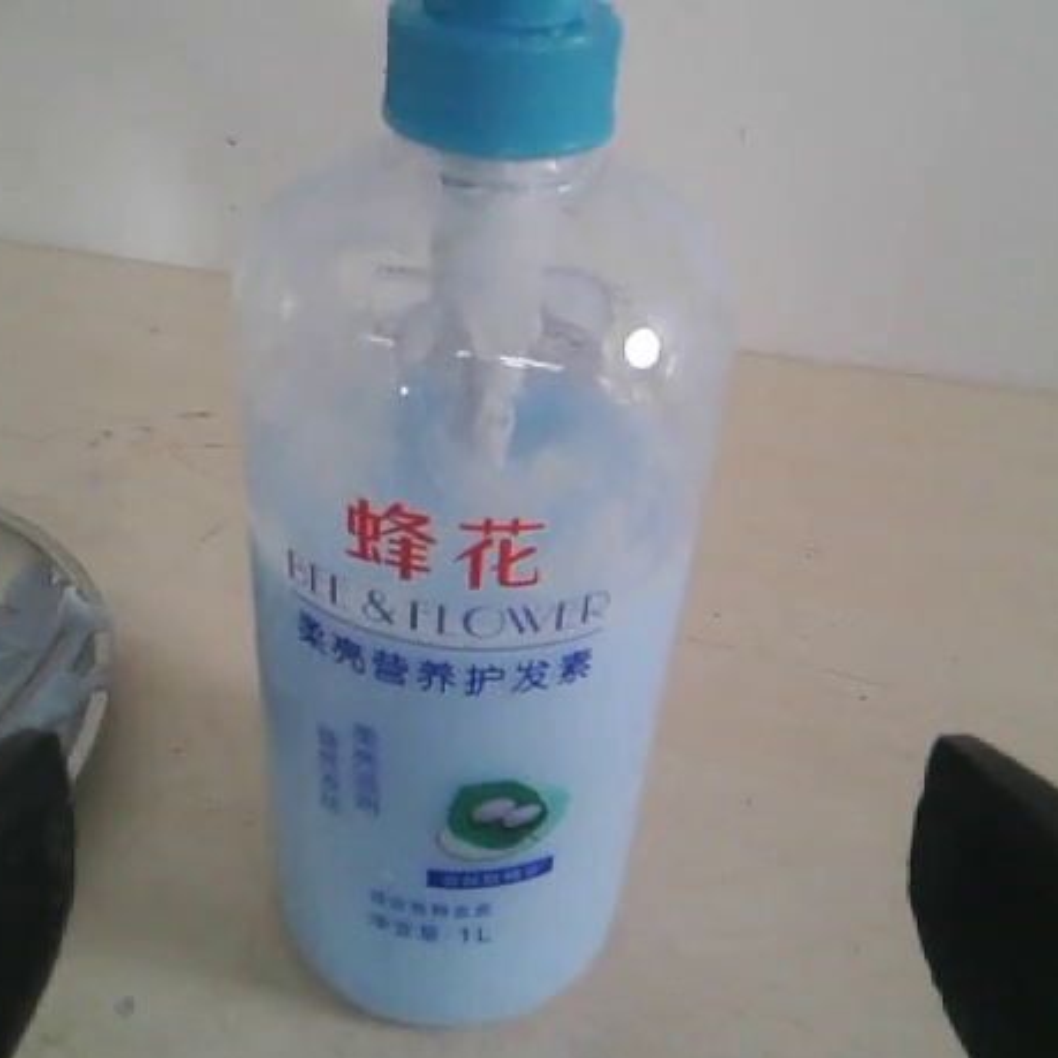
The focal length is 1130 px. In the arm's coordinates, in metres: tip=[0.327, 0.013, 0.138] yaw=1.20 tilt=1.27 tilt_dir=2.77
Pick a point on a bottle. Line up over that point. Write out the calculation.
Bottle: at (475, 579)
Where the gripper would land: below the image
Gap right in the image ≈ -0.005 m
Gap up in the image ≈ 0.057 m
Image right, in the arm's axes = (cos(yaw), sin(yaw)) = (cos(1.20), sin(1.20)) = (0.362, 0.932)
Image up, in the arm's axes = (-sin(yaw), cos(yaw)) = (-0.932, 0.362)
Move = gap right · image right + gap up · image up = -0.005 · (0.362, 0.932) + 0.057 · (-0.932, 0.362) = (-0.055, 0.016) m
New position = tip + move = (0.327, 0.013) + (-0.055, 0.016) = (0.272, 0.029) m
Length of the move = √((-0.055)² + 0.016²) = 0.057 m
Lined up to begin with (within 0.02 m)? 0.057 ≥ 0.02, so no
